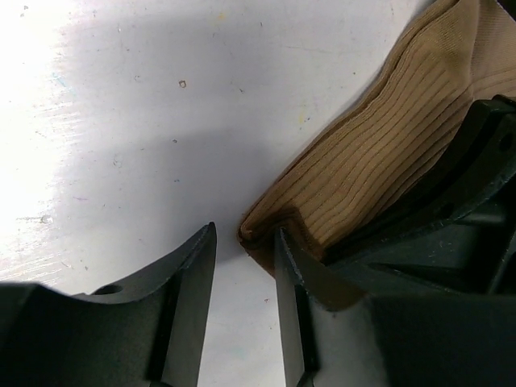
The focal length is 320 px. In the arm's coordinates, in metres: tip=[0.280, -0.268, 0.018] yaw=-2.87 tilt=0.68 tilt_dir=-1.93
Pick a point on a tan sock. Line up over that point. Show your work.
Tan sock: at (452, 60)
Going straight down, the gripper lands at: (238, 227)
Gap right in the picture ~ 0.123 m
Gap up in the picture ~ 0.080 m
Picture right, in the arm's axes = (cos(yaw), sin(yaw)) = (cos(-2.87), sin(-2.87)) = (-0.963, -0.268)
Picture up, in the arm's axes = (-sin(yaw), cos(yaw)) = (0.268, -0.963)
Move = gap right * picture right + gap up * picture up = 0.123 * (-0.963, -0.268) + 0.080 * (0.268, -0.963) = (-0.097, -0.110) m
Goal = tip + move = (0.280, -0.268) + (-0.097, -0.110) = (0.183, -0.378) m
Length of the move = sqrt((-0.097)**2 + (-0.110)**2) = 0.147 m
Lined up to begin with (within 0.02 m)? 0.147 >= 0.02, so no
